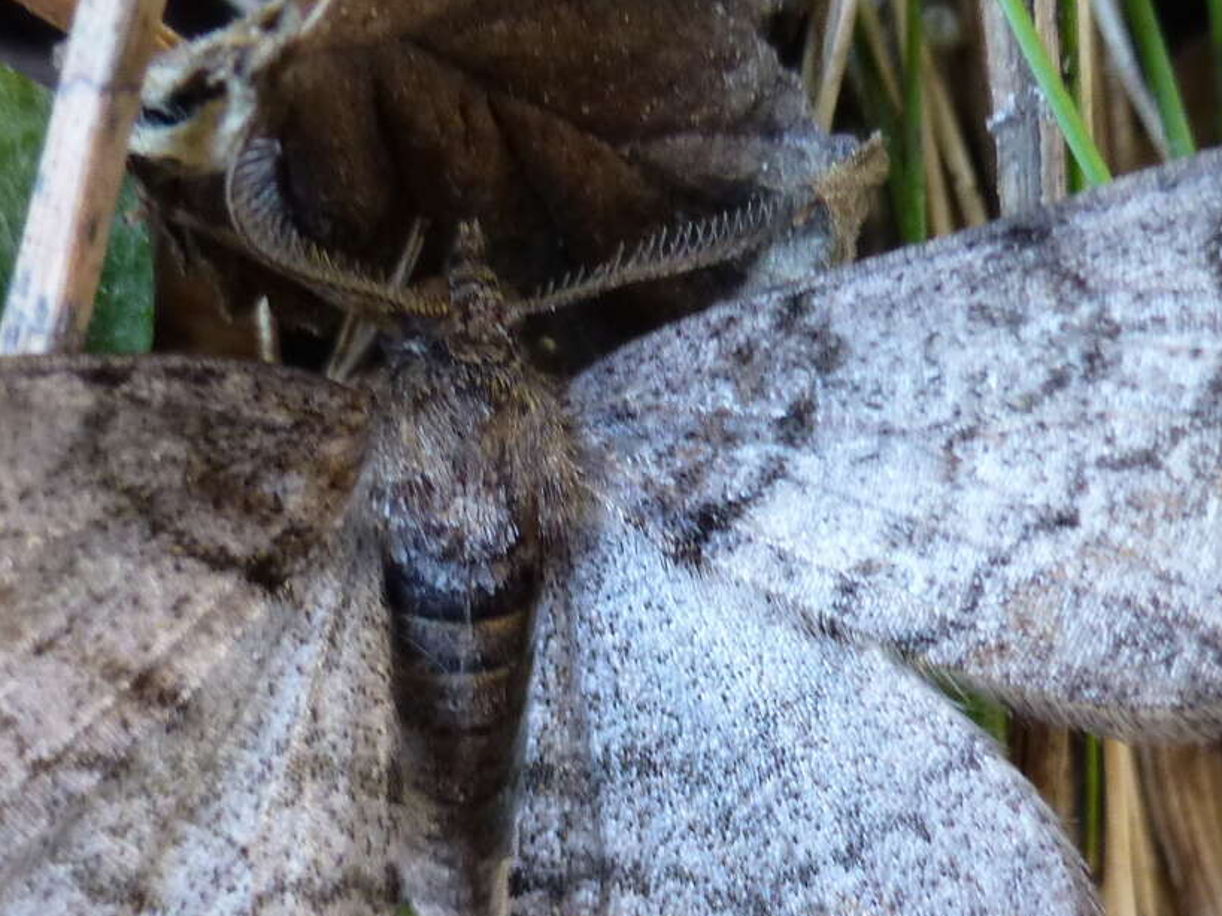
lens-to-dried plant debris @ (x=524, y=64) distance (inches)	1.5
estimated depth of the surface at (x=754, y=892) (inches)	1.6
viewer distance to the surface at (x=221, y=642) (inches)	1.5
the surface at (x=663, y=590) depth from viewpoint (inches)	1.6
the surface at (x=5, y=797) camera distance (inches)	1.4
